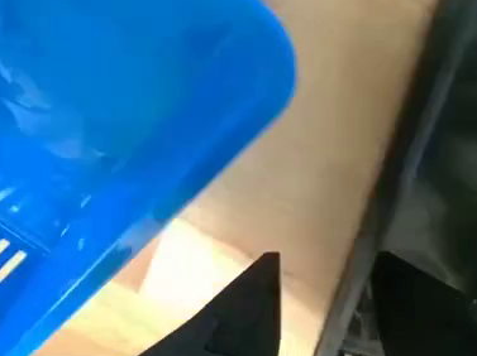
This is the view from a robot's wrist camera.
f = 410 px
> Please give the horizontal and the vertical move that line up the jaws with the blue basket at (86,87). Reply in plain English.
Translate 7.4cm left and 4.6cm up.
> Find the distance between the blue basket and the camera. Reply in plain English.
Depth: 12.4cm.
